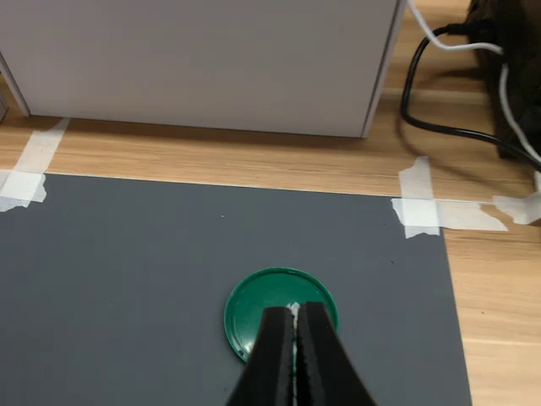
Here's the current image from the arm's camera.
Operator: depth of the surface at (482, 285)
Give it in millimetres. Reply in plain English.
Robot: The surface at (482, 285) is at a depth of 424 mm.
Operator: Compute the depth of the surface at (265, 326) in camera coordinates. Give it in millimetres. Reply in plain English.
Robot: The distance from the camera to the surface at (265, 326) is 150 mm.
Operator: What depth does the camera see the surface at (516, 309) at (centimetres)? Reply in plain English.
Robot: The surface at (516, 309) has a depth from the camera of 41.2 cm.
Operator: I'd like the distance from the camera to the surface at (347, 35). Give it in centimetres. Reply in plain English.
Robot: The estimated depth of the surface at (347, 35) from the camera is 42.7 cm.
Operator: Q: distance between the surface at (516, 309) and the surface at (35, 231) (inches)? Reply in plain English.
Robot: Measured in 3D, the distance from the surface at (516, 309) to the surface at (35, 231) is 15.8 in.
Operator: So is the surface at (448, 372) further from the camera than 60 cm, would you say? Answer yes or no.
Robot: No.
